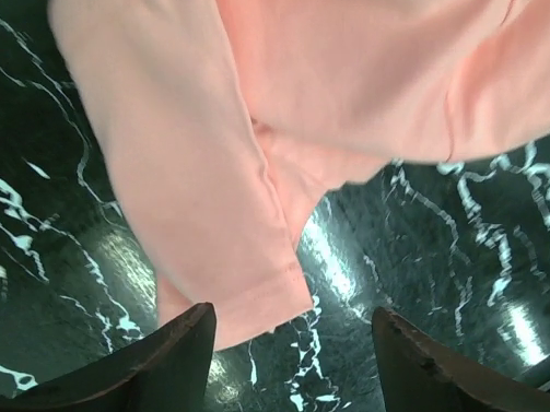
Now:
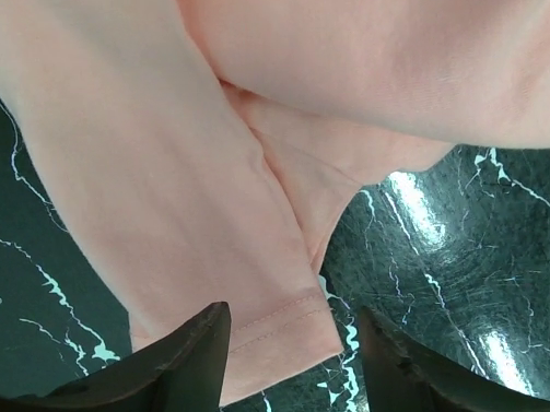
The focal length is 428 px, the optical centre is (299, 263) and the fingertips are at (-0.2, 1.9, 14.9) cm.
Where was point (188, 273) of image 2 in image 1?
[210, 252]
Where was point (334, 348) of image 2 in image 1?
[308, 305]
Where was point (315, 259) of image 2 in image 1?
[294, 242]
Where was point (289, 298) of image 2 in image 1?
[277, 270]
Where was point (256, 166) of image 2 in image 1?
[262, 177]
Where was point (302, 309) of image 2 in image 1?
[286, 277]
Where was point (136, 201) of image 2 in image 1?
[178, 199]
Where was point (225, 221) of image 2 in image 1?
[238, 213]
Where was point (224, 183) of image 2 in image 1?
[241, 186]
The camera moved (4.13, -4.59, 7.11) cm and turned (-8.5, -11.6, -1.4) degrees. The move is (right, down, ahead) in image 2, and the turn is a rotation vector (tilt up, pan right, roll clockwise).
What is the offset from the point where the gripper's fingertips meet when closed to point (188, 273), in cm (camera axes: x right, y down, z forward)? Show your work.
In image 1: (210, 252)
Lens distortion: small
Without the rotation = (210, 252) rotated by (8.5, 11.6, 1.4) degrees = (298, 187)
Disparity in x = 298 - 188 = 110 px
Pixels from centre = 298 - 299 = -1 px
Depth = (focal length · move right - pixels from centre · move ahead) / disparity = (428 · 4.13 - (-1) · 7.11) / 110 = (1767.64 - (-7.11)) / 110 = 1774.75 / 110 = 16.1 cm
Right of the camera = (x - centre x) · depth / focal length = (188 - 299) · 16.1 / 428 = -4.2 cm
Down from the camera = (y - centre y) · depth / focal length = (273 - 263) · 16.1 / 428 = 0.4 cm
Offset = (right, down, depth) - fingertips = (-4.2, 0.4, 16.1) - (-0.2, 1.9, 14.9) = (-4.0, -1.5, 1.2) cm
Is that point where the fingertips would close? no
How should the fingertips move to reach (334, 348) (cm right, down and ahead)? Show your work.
In image 1: (308, 305)
Lens distortion: small
Without the rotation = (308, 305) rotated by (8.5, 11.6, 1.4) degrees = (396, 243)
Disparity in y = 243 - 348 = -105 px
Pixels from centre = 243 - 263 = -20 px
Depth = (focal length · move down - pixels from centre · move ahead) / disparity = (428 · (-4.59) - (-20) · 7.11) / (-105) = (-1964.52 - (-142.2)) / (-105) = -1822.32 / (-105) = 17.4 cm
Right of the camera = (x - centre x) · depth / focal length = (334 - 299) · 17.4 / 428 = 1.4 cm
Down from the camera = (y - centre y) · depth / focal length = (348 - 263) · 17.4 / 428 = 3.5 cm
Offset = (right, down, depth) - fingertips = (1.4, 3.5, 17.4) - (-0.2, 1.9, 14.9) = (1.6, 1.6, 2.5) cm
Is that point where the fingertips would close? no
